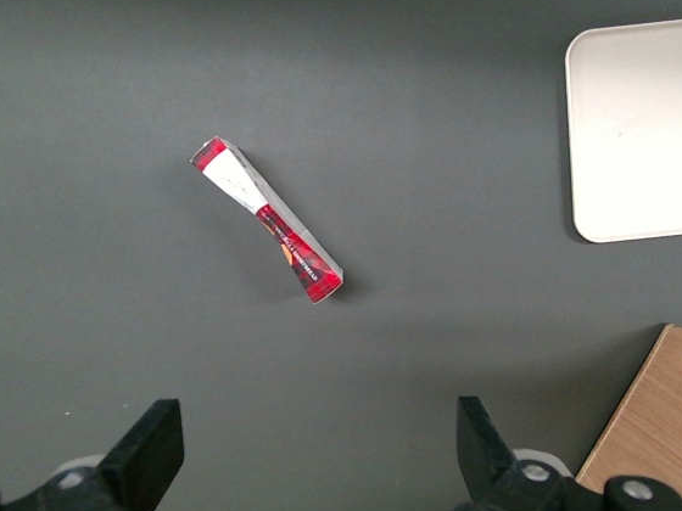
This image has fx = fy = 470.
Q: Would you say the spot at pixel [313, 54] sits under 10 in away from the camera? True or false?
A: False
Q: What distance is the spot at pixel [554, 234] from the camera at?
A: About 61.0 cm
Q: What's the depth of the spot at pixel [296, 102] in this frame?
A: About 60.1 cm
